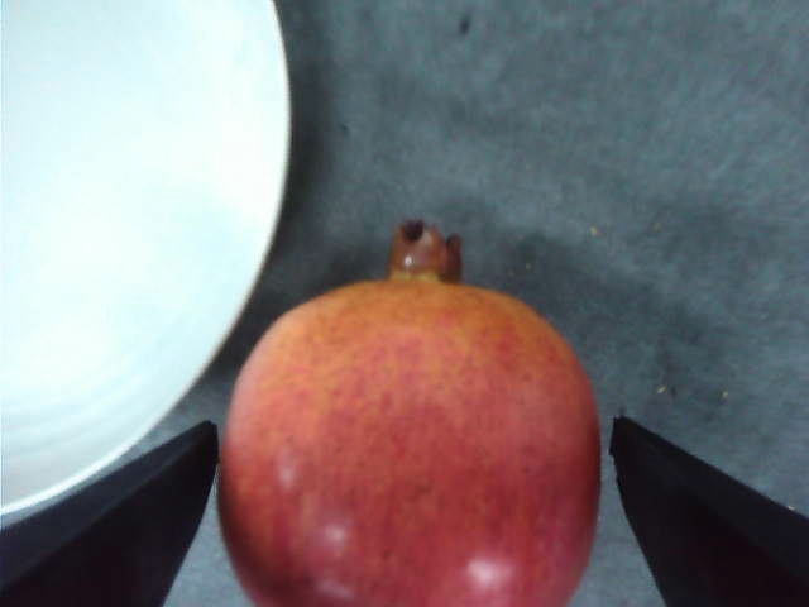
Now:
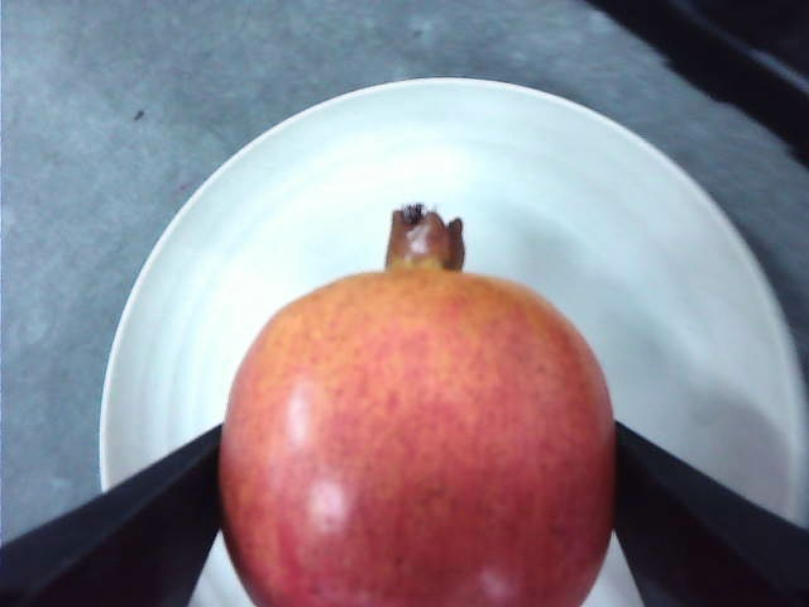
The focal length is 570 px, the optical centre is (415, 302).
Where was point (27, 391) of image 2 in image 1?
out of view
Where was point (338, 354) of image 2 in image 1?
moved
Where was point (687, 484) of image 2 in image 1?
on the gripper
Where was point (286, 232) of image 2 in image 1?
out of view
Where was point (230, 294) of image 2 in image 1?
out of view
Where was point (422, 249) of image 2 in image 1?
moved
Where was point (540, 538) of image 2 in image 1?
moved
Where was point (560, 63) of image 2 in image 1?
out of view
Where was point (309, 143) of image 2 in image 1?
out of view
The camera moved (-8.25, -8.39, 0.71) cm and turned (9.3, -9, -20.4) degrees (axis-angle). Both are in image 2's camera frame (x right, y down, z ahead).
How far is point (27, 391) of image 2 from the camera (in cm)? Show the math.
Same point in image 1: out of view, so can't triangulate
Estimated depth ≈ 21.8 cm
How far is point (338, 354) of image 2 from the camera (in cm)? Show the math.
Same point in image 1: it moved, so can't triangulate
Estimated depth ≈ 8.9 cm
